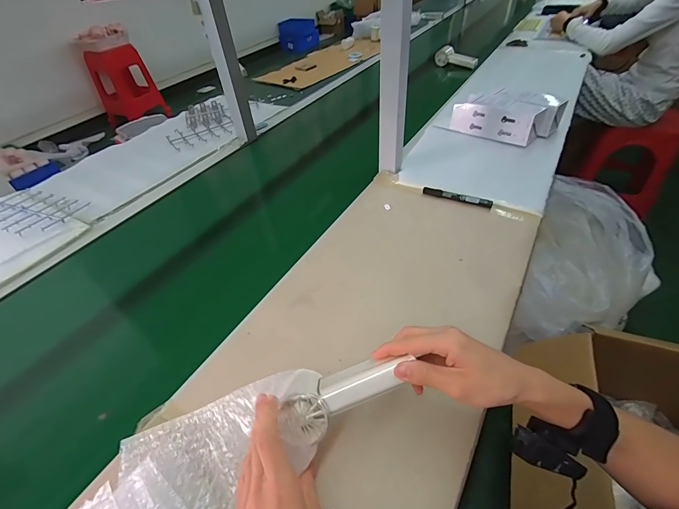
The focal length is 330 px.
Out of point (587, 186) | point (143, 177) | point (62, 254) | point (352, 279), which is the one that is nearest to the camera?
point (352, 279)

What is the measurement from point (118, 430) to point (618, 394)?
4.445ft

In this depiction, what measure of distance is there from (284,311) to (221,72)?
649mm

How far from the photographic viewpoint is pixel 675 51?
1.220 meters

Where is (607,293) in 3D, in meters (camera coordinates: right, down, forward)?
(0.712, 0.103, 0.890)

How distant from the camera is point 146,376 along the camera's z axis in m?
0.565

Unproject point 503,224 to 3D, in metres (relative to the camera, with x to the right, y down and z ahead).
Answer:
(0.291, -0.053, 0.594)

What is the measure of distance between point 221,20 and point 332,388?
81.2cm

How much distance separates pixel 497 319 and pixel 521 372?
18.0 cm

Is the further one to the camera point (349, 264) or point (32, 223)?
point (32, 223)

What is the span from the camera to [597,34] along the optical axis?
1.220 m

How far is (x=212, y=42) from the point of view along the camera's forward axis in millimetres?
775

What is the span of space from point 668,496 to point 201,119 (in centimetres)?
121.1

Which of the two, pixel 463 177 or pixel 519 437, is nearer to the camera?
pixel 519 437

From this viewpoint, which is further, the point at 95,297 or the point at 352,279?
the point at 95,297

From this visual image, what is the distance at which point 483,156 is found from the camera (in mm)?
739

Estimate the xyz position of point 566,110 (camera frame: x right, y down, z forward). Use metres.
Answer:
(0.554, -0.352, 0.816)

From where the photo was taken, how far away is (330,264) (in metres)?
0.573

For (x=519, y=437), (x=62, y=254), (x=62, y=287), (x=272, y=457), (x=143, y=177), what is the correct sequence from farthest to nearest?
(x=143, y=177) → (x=62, y=287) → (x=62, y=254) → (x=519, y=437) → (x=272, y=457)

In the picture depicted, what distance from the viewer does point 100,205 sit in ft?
2.400

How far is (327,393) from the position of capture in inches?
13.07

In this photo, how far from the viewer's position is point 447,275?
21.21 inches

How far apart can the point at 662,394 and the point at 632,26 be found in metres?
1.147
